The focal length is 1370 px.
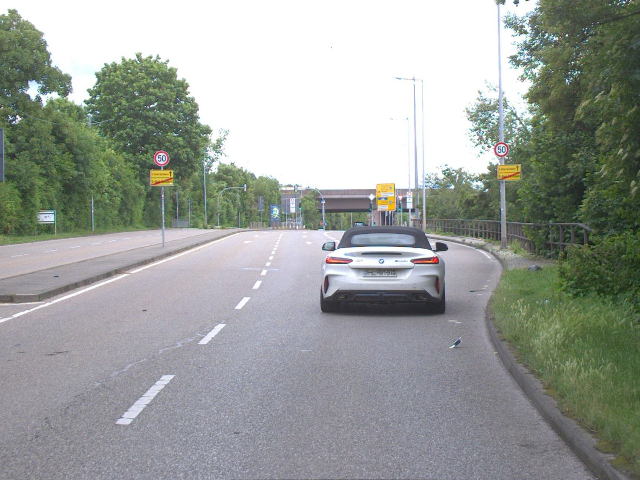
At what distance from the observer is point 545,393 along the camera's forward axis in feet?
34.7

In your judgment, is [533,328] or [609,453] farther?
[533,328]

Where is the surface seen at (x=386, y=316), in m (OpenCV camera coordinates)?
(0.88, 1.00, 18.10)

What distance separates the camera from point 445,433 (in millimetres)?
9299

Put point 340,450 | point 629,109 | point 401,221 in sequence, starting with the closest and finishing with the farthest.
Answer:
point 340,450, point 629,109, point 401,221

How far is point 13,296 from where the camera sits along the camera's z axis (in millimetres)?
20645

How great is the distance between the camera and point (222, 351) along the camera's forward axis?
1395 centimetres

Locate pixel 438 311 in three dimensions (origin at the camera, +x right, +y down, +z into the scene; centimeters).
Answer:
(165, 99, 1903)

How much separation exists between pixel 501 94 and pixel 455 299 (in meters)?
43.5

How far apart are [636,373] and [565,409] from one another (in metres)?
1.48

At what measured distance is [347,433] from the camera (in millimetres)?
9241

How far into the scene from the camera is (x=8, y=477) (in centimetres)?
772

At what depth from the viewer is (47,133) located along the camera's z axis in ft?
254

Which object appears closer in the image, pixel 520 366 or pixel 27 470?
pixel 27 470

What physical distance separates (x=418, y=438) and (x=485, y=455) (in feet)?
2.10

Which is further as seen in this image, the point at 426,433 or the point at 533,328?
the point at 533,328

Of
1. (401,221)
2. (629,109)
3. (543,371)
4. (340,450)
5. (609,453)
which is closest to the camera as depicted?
(609,453)

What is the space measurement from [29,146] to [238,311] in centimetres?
5584

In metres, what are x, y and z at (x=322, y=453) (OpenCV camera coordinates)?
(0.01, 1.31, 8.52)

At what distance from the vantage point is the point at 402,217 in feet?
67.0

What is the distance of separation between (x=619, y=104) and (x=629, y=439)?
7.23 meters

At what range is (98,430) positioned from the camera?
9222 mm

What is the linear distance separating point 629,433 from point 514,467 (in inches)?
28.0
